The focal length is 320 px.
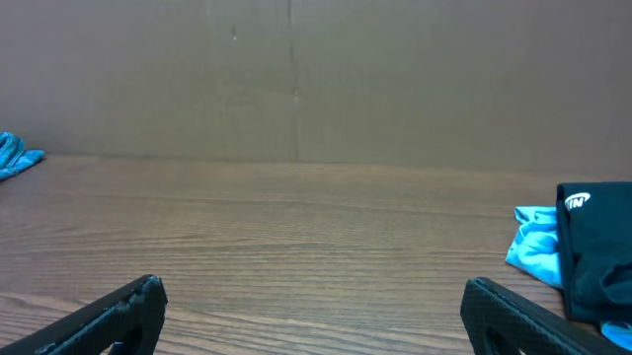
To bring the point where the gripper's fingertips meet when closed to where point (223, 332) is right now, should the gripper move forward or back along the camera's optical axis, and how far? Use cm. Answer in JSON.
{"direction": "forward", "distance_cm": 20.2}

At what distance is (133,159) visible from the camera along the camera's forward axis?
0.688 meters

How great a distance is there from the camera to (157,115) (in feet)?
2.129

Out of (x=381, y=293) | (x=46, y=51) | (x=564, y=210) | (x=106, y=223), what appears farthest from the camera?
(x=46, y=51)

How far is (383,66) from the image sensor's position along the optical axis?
0.548m

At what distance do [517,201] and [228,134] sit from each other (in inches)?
20.68

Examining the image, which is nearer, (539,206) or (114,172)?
(539,206)

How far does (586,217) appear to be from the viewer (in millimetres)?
327

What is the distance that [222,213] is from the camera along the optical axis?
485 mm

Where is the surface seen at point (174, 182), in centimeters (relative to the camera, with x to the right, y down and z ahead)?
(-25.4, 1.2, 58.4)

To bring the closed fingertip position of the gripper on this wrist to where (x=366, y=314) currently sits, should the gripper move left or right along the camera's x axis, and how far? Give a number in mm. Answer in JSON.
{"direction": "right", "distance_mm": 53}

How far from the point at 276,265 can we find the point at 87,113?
57.4 centimetres

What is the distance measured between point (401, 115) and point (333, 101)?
0.415ft

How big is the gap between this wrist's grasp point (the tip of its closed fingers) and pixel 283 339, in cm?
22.6

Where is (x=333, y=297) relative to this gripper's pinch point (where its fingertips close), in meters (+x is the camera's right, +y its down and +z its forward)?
(0.021, 0.091, 0.238)

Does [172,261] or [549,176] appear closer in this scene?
[172,261]

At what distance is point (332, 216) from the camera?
46.9 centimetres

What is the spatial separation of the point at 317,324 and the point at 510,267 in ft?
0.766

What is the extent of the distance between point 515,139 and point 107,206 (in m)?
0.706

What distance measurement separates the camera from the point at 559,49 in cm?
49.8

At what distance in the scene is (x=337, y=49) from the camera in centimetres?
54.7

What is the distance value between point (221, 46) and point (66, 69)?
33.4 centimetres

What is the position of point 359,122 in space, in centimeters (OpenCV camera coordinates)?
(8.7, -10.0, 59.7)

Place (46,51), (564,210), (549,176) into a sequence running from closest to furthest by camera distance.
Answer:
(564,210) < (549,176) < (46,51)

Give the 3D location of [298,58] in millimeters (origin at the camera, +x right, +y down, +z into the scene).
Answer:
(-25, -207, 563)

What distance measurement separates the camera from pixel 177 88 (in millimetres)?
616

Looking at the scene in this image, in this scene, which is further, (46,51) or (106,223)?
(46,51)
